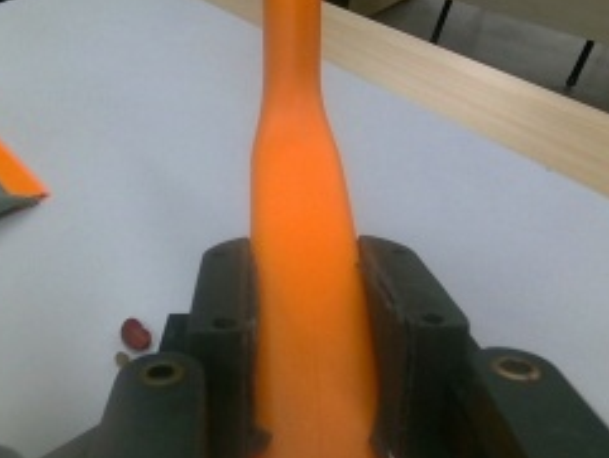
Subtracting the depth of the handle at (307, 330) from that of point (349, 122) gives 21 cm.
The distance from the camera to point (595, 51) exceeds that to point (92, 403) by 149 cm.
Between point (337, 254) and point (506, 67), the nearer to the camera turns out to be point (337, 254).
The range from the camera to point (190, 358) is 7 cm.
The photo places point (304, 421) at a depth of 8 cm.
